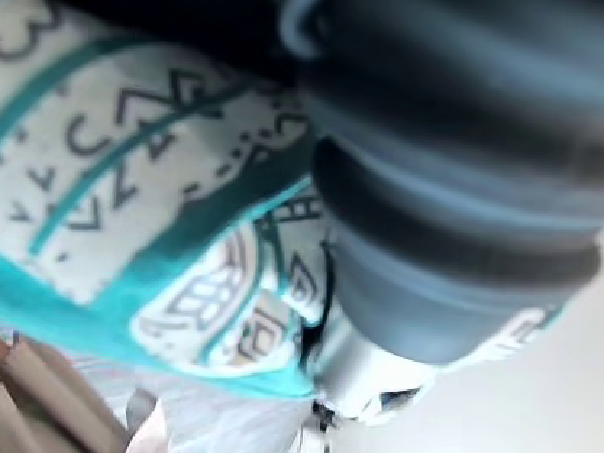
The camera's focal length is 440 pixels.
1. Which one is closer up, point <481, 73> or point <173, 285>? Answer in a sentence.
In this photo, of point <481, 73> and point <173, 285>, the one closer to the camera is point <481, 73>.
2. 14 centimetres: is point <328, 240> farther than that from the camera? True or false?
False
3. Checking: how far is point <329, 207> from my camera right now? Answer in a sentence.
Seen from the camera, point <329, 207> lies at a depth of 8.7 centimetres.
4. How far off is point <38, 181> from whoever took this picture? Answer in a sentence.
Point <38, 181> lies at roughly 8.6 centimetres from the camera.
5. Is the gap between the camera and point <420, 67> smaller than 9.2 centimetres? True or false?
True
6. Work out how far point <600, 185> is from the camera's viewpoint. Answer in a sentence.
The camera sees point <600, 185> at a depth of 6.8 centimetres.
